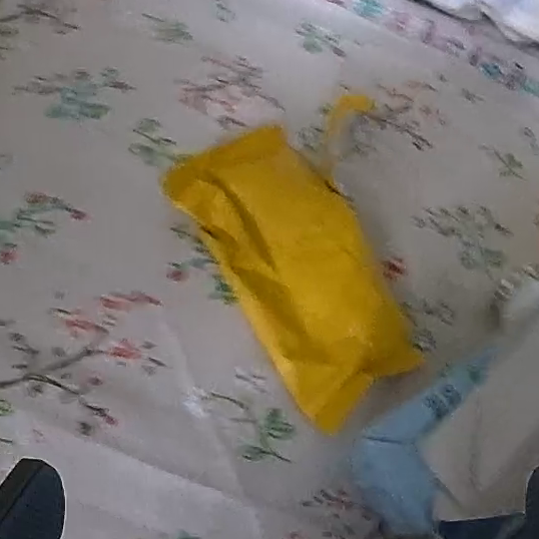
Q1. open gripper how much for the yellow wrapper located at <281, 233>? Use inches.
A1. 2.2 inches

